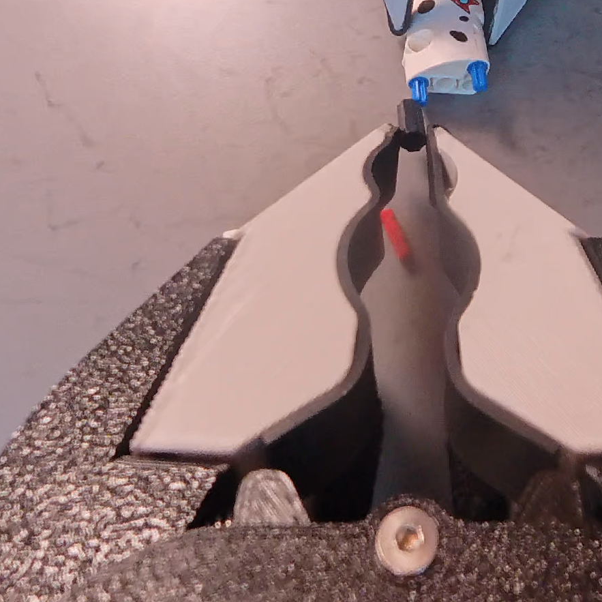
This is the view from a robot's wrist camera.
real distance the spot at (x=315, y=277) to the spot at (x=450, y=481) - 3.2 in
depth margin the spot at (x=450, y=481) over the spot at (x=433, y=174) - 0.9 in
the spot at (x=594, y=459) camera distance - 2.4 in
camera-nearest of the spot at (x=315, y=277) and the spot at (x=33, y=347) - the spot at (x=315, y=277)
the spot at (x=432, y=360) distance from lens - 5.9 in
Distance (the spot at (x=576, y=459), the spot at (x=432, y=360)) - 3.5 in
